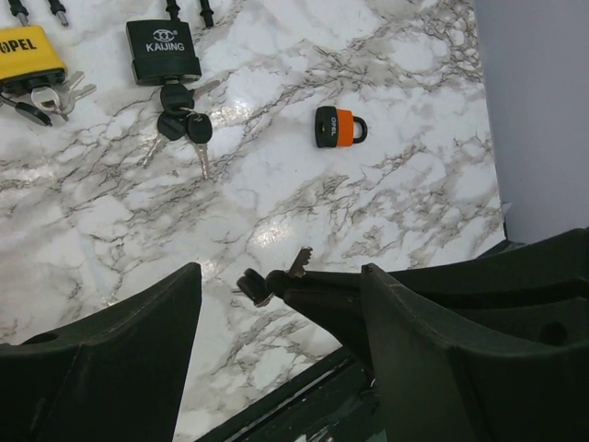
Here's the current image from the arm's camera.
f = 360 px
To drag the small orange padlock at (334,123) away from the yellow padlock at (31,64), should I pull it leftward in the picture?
No.
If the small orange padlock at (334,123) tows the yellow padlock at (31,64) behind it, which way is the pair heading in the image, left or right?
Right.
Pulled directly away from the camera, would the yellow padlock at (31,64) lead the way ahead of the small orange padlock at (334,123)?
No.
